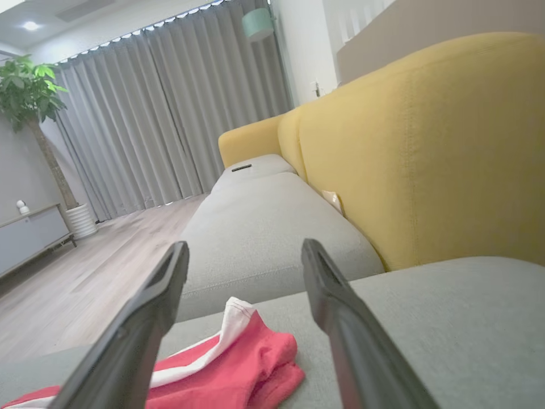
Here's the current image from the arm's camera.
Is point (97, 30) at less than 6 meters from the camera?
yes
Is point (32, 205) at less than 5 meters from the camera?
yes
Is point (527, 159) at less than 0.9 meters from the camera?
yes
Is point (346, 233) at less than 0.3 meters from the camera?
no
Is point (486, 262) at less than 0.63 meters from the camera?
yes
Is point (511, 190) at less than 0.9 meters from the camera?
yes
